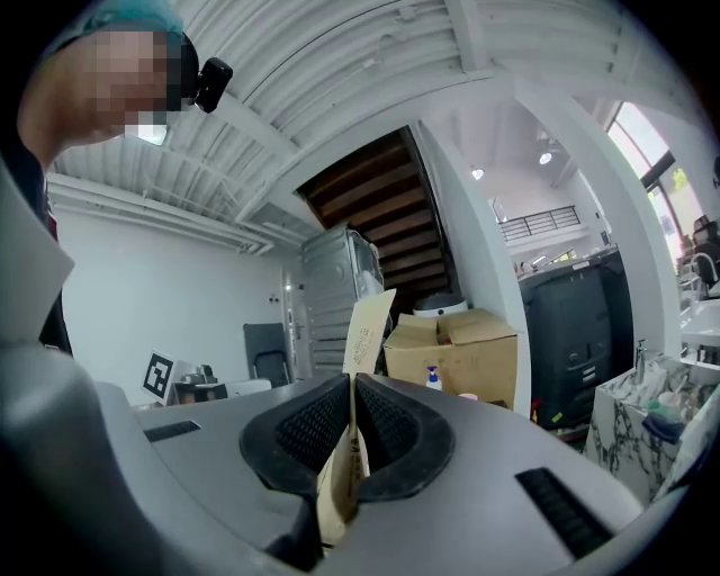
<question>For this image, determine the depth of pixel (314, 134). [meters] Just the number.</question>
<answer>1.19</answer>
<question>For this image, determine the depth of pixel (214, 258). [meters] Just the number.</question>
<answer>1.88</answer>
<question>For this image, determine the depth of pixel (487, 399). [meters] Just the number.</question>
<answer>0.49</answer>
